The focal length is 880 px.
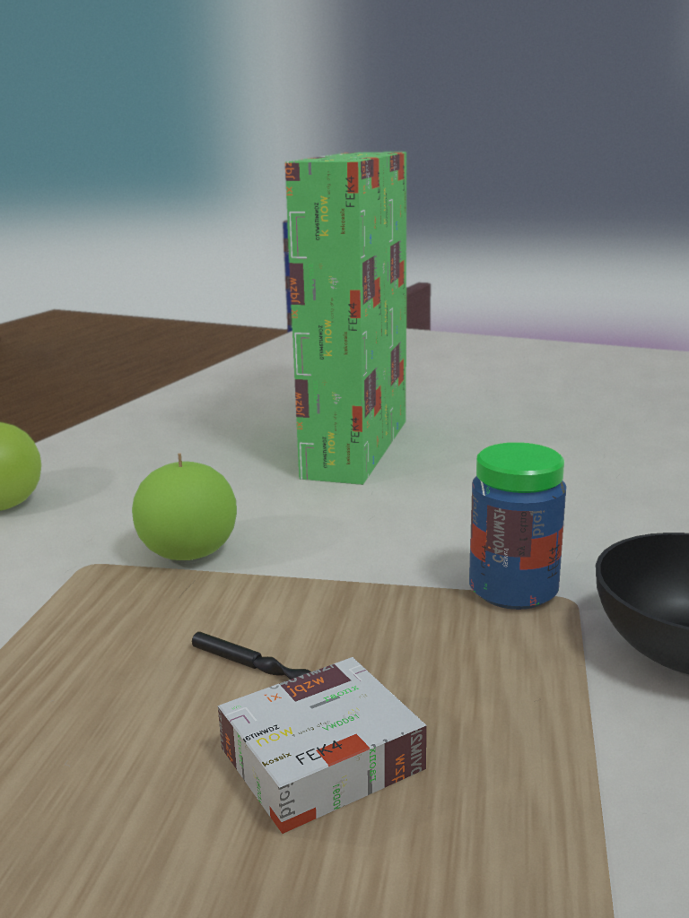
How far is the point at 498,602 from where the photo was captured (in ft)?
1.90

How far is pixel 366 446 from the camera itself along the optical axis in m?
0.79

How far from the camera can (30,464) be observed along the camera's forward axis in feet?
2.43

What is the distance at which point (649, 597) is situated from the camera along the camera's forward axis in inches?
22.48

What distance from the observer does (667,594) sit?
1.882 feet

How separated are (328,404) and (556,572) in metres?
0.28

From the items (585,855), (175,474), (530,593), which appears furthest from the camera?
(175,474)

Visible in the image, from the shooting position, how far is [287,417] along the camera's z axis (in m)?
0.98

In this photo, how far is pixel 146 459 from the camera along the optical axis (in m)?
0.87

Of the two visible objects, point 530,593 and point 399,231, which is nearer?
point 530,593

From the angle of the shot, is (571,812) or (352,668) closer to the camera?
(571,812)

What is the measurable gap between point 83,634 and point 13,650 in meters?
0.04

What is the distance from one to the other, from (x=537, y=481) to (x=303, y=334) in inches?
11.28

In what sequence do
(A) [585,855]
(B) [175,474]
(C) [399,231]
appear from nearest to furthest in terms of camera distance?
(A) [585,855] → (B) [175,474] → (C) [399,231]

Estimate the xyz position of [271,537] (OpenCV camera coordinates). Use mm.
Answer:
(-58, 62, 697)

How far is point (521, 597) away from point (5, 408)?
400.1cm

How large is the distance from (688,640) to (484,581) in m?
0.14

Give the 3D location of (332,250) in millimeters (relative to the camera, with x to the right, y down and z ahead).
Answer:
(-10, -171, 723)

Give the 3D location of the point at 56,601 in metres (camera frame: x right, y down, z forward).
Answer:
(-0.199, 0.099, 0.608)

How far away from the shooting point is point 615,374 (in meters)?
1.11

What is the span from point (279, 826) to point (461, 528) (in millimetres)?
343

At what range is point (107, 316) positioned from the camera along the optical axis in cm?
614.5
